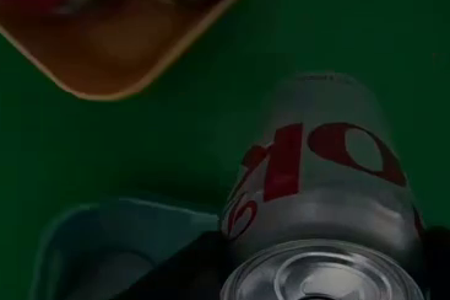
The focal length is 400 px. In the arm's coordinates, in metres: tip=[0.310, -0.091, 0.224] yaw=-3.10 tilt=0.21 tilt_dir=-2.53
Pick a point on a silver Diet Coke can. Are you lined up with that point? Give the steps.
Silver Diet Coke can: at (319, 251)
Going straight down, the gripper lands at: (315, 249)
Error right in the picture ≈ -0.004 m
Error up in the picture ≈ 0.006 m
Picture right, in the arm's axes = (cos(yaw), sin(yaw)) = (cos(-3.10), sin(-3.10)) = (-0.999, -0.042)
Picture up, in the arm's axes = (-sin(yaw), cos(yaw)) = (0.042, -0.999)
Move = error right × picture right + error up × picture up = -0.004 × (-0.999, -0.042) + 0.006 × (0.042, -0.999) = (0.004, -0.006) m
New position = tip + move = (0.310, -0.091) + (0.004, -0.006) = (0.314, -0.097) m
Length of the move = √(0.004² + (-0.006)²) = 0.007 m
Lined up (within 0.02 m)? 0.007 < 0.02, so yes
